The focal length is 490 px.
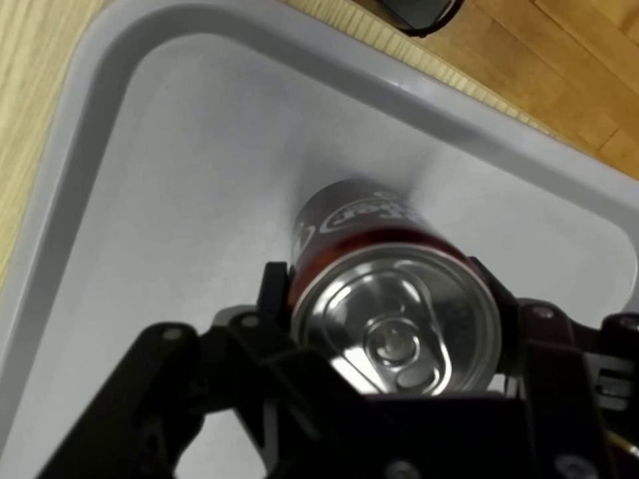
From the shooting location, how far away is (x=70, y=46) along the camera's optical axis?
0.199 meters

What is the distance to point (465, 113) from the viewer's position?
206 mm

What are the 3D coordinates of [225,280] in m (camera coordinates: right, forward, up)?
(-0.047, 0.239, -0.020)

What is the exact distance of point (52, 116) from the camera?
0.192 m

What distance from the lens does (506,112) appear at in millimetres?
222

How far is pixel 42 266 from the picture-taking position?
0.217 metres

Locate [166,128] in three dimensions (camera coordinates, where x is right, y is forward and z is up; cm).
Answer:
(-6.9, 21.2, 5.0)

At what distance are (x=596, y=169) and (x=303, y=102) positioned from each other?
13.0 cm

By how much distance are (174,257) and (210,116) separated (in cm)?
7.0

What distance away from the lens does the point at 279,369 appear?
93 mm

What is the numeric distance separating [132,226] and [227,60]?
0.290ft

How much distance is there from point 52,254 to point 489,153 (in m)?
0.205

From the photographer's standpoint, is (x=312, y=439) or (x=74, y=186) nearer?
(x=312, y=439)

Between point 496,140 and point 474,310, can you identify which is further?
point 496,140

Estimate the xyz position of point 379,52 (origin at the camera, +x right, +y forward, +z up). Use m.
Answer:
(0.024, 0.196, 0.075)

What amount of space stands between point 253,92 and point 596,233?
17.8cm

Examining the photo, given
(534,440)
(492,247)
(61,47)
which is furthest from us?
(492,247)

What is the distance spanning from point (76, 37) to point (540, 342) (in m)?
0.206

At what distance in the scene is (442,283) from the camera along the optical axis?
13.8 centimetres

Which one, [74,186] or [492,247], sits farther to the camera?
[492,247]

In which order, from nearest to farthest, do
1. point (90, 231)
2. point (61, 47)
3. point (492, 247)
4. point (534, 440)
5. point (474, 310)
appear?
1. point (534, 440)
2. point (474, 310)
3. point (61, 47)
4. point (90, 231)
5. point (492, 247)

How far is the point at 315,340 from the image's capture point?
0.462 feet

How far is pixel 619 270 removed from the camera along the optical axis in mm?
255
